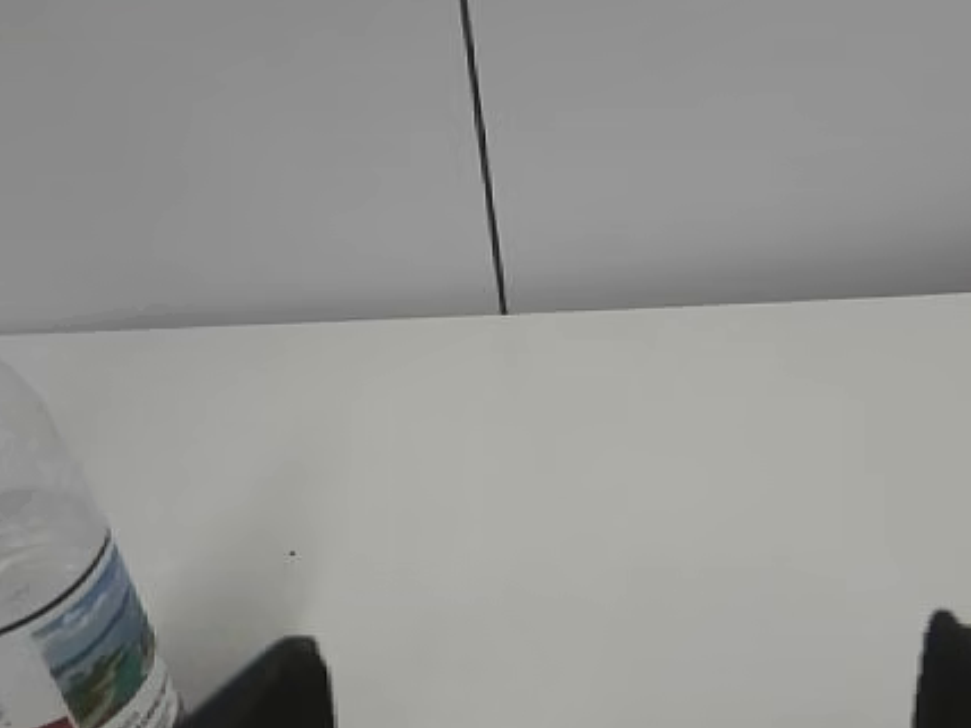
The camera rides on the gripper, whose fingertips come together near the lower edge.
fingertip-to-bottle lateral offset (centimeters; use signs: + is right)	-16
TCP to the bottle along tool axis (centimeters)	16
